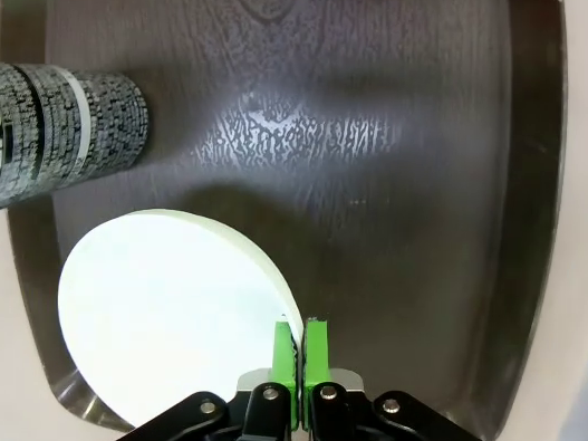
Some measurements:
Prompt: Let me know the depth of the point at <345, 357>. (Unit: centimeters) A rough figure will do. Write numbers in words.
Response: Twenty-one centimetres.

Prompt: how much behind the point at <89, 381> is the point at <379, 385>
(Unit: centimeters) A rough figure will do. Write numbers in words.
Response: Five centimetres.

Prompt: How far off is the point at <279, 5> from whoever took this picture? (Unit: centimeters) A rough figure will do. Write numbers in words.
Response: Seventeen centimetres.

